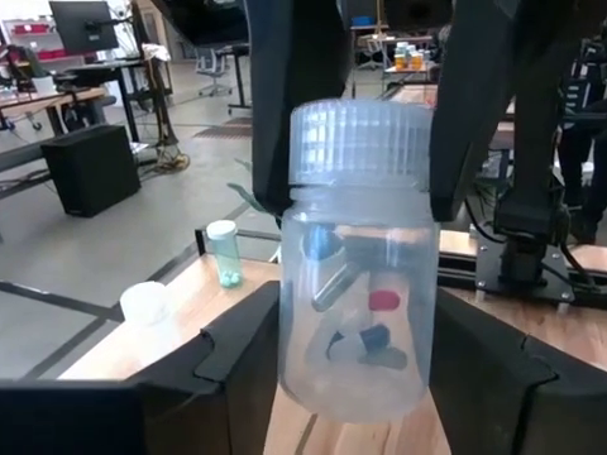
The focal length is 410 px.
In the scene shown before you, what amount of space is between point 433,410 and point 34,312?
2.300m

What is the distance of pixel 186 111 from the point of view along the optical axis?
5.802 m

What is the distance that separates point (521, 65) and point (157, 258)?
264.5 cm

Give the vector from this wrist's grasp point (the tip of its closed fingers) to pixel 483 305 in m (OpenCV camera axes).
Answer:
(0.241, 0.090, 0.458)

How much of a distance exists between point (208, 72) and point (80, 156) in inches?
145.35

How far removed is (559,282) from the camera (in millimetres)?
551

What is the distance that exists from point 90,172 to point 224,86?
144.89 inches

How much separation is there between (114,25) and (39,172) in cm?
157.5

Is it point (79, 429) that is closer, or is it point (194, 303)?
point (79, 429)

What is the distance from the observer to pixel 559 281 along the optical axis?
1.813 ft

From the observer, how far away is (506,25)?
3.31 inches

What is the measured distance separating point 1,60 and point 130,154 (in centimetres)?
116.4

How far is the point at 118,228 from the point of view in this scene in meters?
2.967

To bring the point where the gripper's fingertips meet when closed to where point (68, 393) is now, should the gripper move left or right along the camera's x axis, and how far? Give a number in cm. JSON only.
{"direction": "left", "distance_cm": 3.4}

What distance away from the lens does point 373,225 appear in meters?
0.081

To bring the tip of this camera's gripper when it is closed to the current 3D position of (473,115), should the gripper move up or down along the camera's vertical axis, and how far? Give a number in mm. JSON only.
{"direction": "up", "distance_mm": 43}

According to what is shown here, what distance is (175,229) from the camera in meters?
2.894

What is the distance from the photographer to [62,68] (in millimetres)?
3658

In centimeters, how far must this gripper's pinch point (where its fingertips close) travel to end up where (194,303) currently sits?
30.3

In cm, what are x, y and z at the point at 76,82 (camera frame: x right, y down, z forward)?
(-193.2, -123.4, 355.3)

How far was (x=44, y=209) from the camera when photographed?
11.186 ft

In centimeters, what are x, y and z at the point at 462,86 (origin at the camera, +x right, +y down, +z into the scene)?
(3.3, -2.9, 8.4)

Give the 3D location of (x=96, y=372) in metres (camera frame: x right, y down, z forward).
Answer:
(-0.158, 0.111, 0.316)

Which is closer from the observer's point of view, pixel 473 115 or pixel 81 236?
pixel 473 115

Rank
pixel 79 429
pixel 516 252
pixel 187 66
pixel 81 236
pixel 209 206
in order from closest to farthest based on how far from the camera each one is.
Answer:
pixel 79 429 → pixel 516 252 → pixel 81 236 → pixel 209 206 → pixel 187 66

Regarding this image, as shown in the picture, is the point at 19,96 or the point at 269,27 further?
the point at 19,96

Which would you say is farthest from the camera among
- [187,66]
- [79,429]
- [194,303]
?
[187,66]
